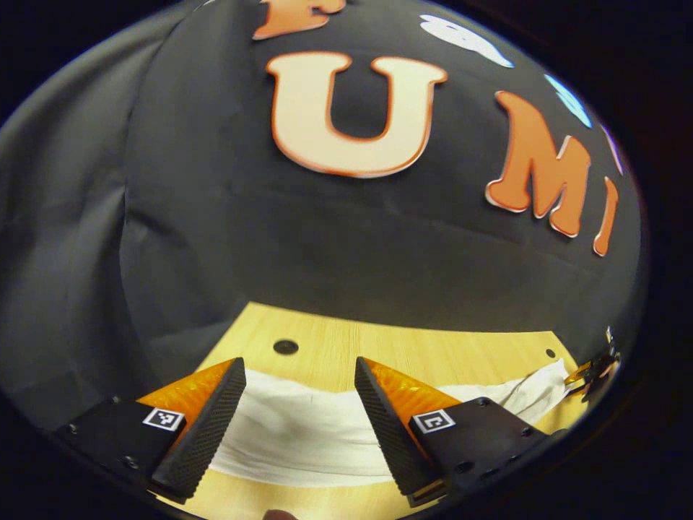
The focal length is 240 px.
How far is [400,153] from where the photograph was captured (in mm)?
370

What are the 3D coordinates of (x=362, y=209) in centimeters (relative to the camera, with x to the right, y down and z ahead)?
(3.3, -10.8, 43.1)

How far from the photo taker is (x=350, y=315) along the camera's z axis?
1.750ft

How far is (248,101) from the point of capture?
0.320 m

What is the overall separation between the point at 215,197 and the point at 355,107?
0.345 m

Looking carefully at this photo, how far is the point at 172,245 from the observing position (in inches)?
16.27

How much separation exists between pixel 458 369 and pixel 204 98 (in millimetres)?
839

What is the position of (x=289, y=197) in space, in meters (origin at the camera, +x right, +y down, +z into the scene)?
(-0.104, -0.136, 0.414)

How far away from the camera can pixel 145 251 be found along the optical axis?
37.4 cm

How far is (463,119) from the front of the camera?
0.324 meters

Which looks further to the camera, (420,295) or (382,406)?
(420,295)

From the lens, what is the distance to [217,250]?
45.5 cm

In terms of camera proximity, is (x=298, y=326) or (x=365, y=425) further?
(x=298, y=326)

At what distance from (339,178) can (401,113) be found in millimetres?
189

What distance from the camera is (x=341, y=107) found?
13.18 inches

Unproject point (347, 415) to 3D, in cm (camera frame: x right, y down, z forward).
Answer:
(1.5, 24.8, 25.9)

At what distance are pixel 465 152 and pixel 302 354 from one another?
528 millimetres

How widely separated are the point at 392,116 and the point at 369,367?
0.427 metres

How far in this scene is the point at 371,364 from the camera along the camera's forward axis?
0.450ft

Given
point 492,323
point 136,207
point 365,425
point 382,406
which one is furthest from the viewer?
point 492,323

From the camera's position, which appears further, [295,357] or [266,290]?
[266,290]

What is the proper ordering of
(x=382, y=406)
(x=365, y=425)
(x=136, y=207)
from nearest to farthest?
1. (x=382, y=406)
2. (x=365, y=425)
3. (x=136, y=207)

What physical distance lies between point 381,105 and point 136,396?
905 millimetres
